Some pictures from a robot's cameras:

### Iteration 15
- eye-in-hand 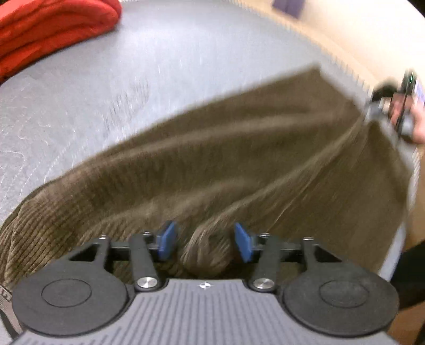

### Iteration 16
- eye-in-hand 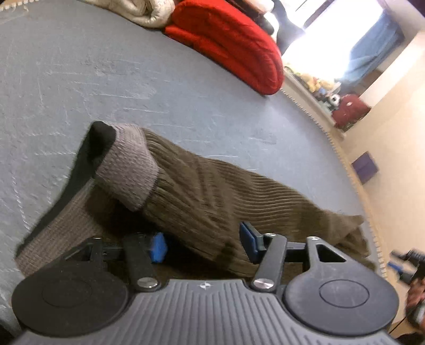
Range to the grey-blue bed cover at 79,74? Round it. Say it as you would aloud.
twenty-six centimetres
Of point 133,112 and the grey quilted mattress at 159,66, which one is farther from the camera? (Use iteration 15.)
the grey quilted mattress at 159,66
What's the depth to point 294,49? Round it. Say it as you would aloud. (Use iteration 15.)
fifty-nine centimetres
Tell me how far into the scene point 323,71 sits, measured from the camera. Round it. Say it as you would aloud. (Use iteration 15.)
fifty-five centimetres
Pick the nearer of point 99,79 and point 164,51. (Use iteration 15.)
point 99,79
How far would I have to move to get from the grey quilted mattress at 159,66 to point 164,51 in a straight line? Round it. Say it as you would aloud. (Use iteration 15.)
eight centimetres
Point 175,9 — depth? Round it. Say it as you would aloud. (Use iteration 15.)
sixty-four centimetres
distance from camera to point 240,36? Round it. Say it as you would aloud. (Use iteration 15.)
fifty-five centimetres
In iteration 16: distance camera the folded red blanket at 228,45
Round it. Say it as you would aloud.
sixty-eight centimetres
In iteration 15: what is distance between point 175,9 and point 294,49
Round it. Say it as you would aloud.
fifty-four centimetres
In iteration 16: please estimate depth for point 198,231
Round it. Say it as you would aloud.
fourteen centimetres
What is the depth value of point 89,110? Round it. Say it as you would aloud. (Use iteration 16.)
twenty-four centimetres
